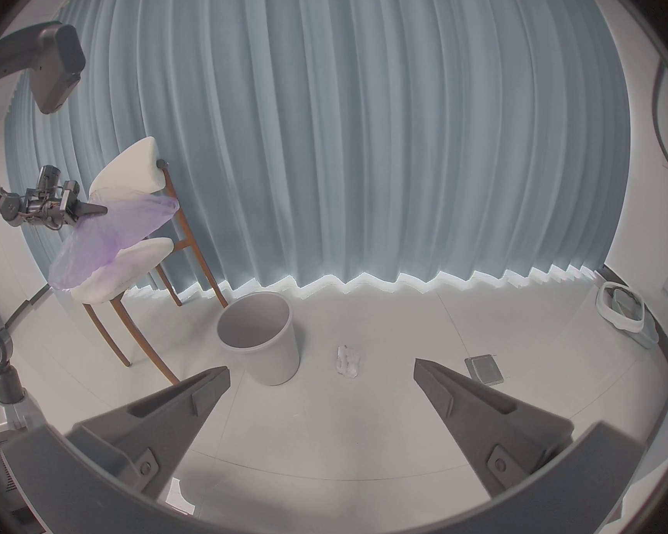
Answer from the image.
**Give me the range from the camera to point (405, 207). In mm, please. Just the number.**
775

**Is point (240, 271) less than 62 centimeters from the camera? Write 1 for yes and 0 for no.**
0

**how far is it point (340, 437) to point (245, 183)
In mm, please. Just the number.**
929

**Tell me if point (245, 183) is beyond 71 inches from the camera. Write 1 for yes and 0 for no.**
0

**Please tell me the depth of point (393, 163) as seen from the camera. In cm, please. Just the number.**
68.6

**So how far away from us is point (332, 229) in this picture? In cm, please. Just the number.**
84.2

